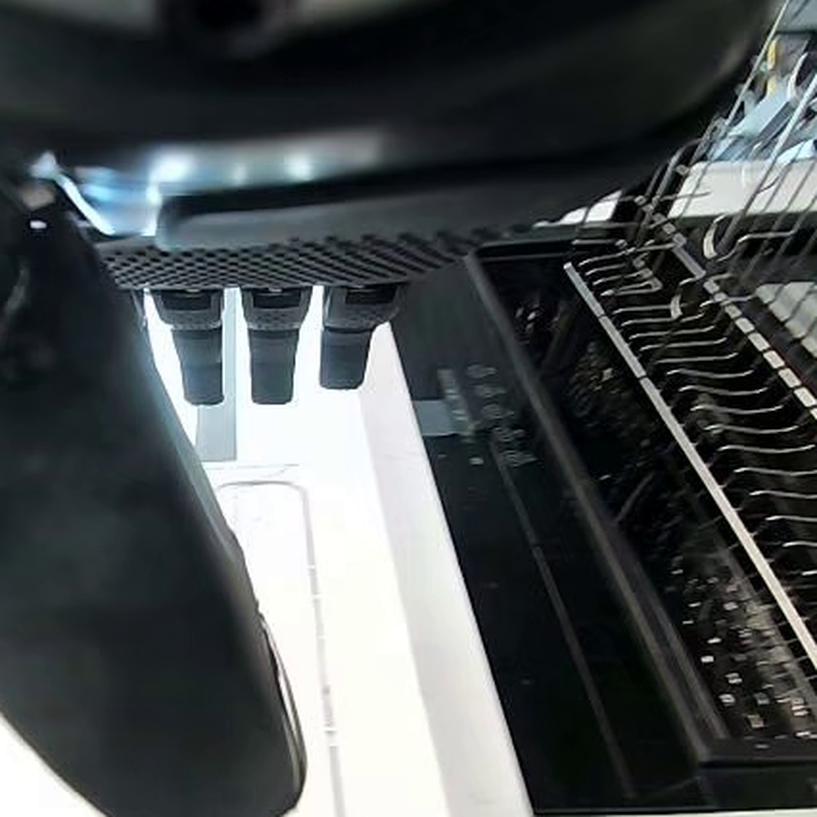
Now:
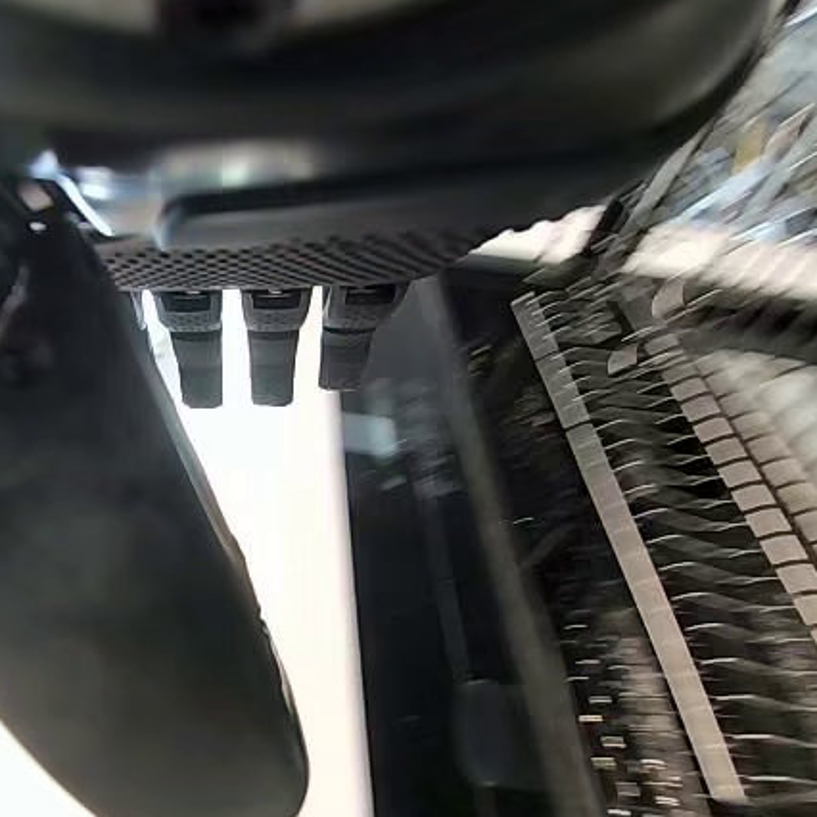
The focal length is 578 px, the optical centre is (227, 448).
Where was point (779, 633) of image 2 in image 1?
out of view
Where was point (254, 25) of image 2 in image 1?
on the gripper
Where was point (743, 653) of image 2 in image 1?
out of view
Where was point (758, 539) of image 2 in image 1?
out of view
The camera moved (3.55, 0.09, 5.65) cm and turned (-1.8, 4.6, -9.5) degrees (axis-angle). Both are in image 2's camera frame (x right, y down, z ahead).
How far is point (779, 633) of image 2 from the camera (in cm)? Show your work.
Match in image 1: out of view, so can't triangulate
Estimated depth ≈ 34.2 cm
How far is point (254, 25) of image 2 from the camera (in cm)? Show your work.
Match in image 1: it moves with the camera, so can't triangulate
Estimated depth ≈ 4.0 cm
